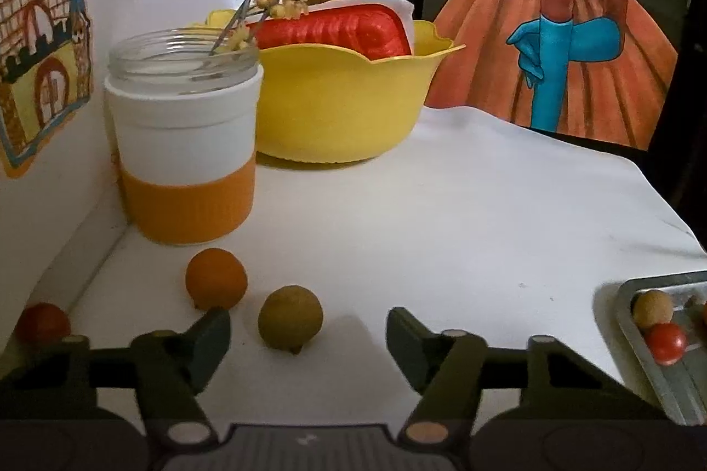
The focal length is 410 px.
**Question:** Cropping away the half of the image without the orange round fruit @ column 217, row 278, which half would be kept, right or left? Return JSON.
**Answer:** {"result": "left"}

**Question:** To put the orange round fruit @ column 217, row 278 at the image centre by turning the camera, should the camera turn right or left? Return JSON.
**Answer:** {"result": "left"}

